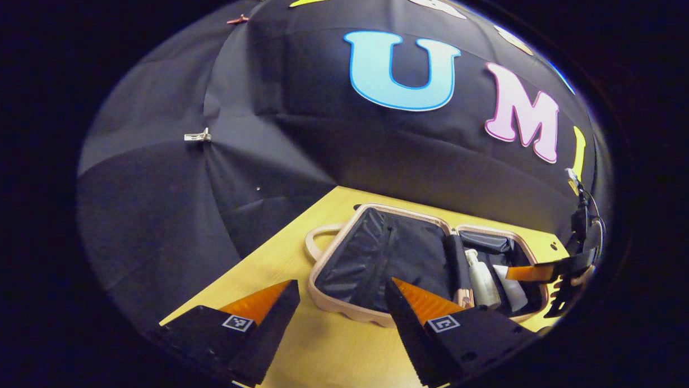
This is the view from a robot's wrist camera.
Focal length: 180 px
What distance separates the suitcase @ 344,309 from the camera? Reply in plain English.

Measured from the camera, the suitcase @ 344,309 is 19.9 centimetres away.

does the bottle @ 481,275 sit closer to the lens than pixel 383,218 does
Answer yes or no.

yes

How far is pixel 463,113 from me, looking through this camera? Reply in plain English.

Pixel 463,113 sits 36.0 centimetres from the camera.

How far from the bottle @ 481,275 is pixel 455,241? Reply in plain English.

The segment joining pixel 455,241 and the bottle @ 481,275 has a length of 10.5 centimetres.

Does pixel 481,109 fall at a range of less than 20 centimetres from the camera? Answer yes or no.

no

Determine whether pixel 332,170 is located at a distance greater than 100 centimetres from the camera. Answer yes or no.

no

